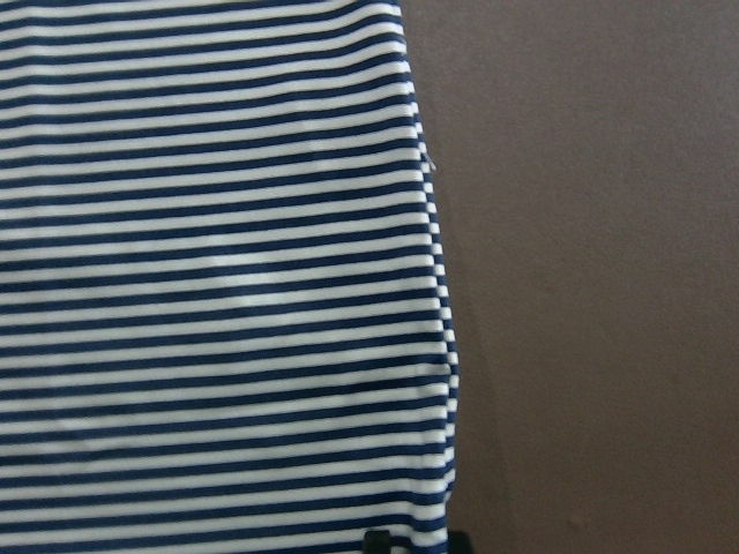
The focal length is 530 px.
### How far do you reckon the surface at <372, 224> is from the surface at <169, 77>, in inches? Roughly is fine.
The vector from the surface at <372, 224> to the surface at <169, 77> has a length of 3 inches.

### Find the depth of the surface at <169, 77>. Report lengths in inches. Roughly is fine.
The depth of the surface at <169, 77> is 7 inches.

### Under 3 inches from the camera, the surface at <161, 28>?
No.

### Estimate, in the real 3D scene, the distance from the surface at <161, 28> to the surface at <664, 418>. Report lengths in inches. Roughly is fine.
Between the surface at <161, 28> and the surface at <664, 418>, the distance is 8 inches.

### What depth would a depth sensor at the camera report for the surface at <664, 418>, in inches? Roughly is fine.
In this image, the depth of the surface at <664, 418> is roughly 6 inches.

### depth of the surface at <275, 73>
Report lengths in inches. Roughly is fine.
The distance from the camera to the surface at <275, 73> comes out to 7 inches.

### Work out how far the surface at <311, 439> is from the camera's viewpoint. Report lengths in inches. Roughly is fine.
The surface at <311, 439> appears at a camera distance of 6 inches.

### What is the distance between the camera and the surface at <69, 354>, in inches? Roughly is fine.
The camera sees the surface at <69, 354> at a depth of 6 inches.

